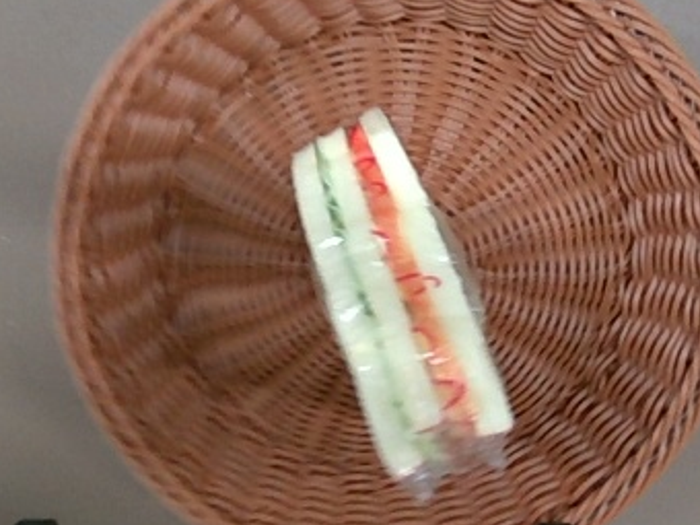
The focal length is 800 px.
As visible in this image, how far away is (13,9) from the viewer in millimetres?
373

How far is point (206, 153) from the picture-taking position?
14.65 inches

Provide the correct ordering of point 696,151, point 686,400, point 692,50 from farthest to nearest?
point 692,50 > point 686,400 > point 696,151

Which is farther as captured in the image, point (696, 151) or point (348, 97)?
point (348, 97)

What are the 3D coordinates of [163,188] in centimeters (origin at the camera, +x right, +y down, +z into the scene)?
(-8.6, -3.4, 37.1)

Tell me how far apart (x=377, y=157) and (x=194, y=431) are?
0.528 ft

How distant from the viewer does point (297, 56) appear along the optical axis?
361 millimetres

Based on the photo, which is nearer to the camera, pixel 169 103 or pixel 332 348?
pixel 169 103

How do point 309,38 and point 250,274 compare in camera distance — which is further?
point 250,274

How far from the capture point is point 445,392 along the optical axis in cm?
27.6

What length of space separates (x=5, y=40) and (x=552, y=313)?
0.288m

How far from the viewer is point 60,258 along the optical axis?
1.119ft

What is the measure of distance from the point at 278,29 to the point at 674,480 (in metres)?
0.299

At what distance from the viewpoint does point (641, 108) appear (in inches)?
12.93

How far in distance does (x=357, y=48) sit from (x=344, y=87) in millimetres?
18

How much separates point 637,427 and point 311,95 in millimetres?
209

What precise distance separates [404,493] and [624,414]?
11.4cm

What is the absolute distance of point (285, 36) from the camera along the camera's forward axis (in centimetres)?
35.1

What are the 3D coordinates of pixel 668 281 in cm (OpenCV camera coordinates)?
(14.1, 0.8, 35.1)

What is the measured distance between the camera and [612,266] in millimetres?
371

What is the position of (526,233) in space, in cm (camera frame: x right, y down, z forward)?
(8.1, -1.3, 36.6)

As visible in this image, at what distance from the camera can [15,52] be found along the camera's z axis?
1.237ft

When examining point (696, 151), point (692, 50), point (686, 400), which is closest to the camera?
point (696, 151)
